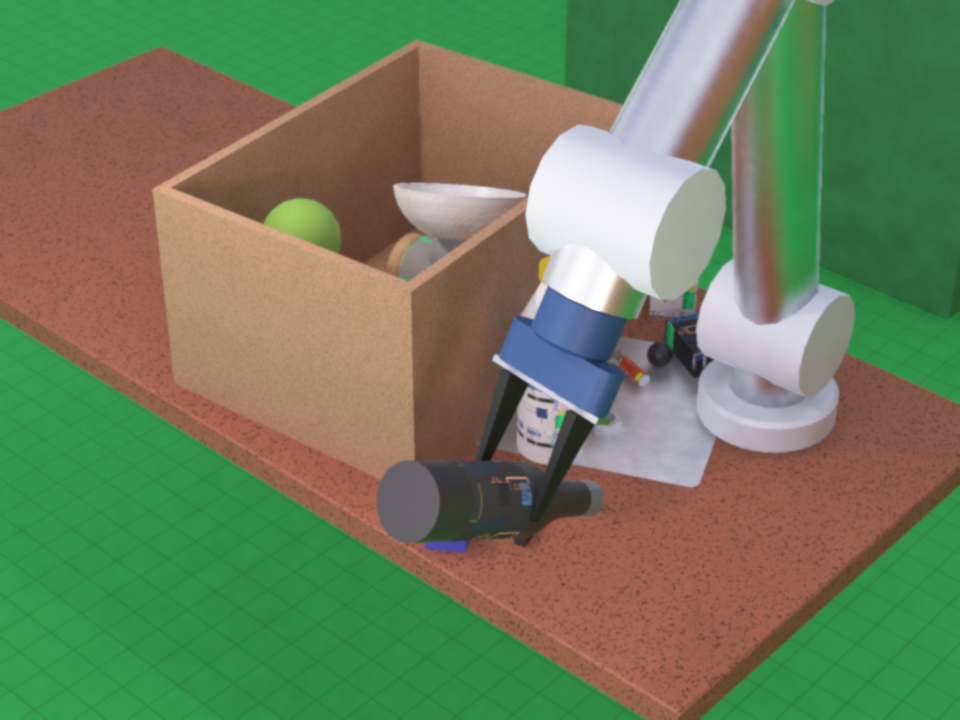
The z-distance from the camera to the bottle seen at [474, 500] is 4.4 ft.
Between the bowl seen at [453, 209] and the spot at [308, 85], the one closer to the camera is the bowl seen at [453, 209].
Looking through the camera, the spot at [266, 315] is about 5.5 ft away.
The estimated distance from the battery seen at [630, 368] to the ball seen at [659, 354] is 0.1 ft.
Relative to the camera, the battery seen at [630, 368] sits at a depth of 6.0 ft.
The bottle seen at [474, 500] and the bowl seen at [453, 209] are 1.5 ft apart.
